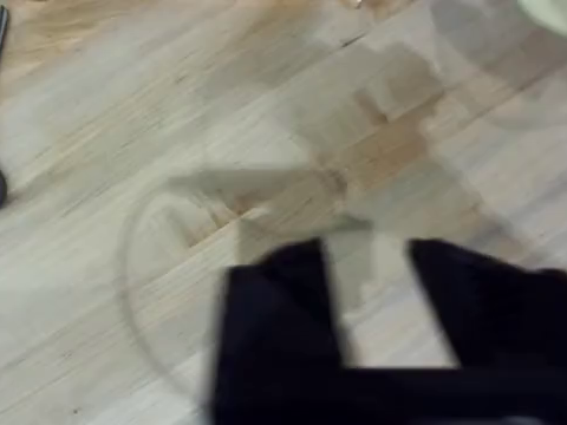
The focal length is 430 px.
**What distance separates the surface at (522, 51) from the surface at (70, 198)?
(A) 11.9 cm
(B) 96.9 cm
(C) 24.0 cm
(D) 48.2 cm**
D

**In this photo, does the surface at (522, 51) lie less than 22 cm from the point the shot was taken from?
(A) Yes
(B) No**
B

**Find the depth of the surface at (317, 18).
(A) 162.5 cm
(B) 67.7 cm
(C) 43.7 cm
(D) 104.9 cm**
C

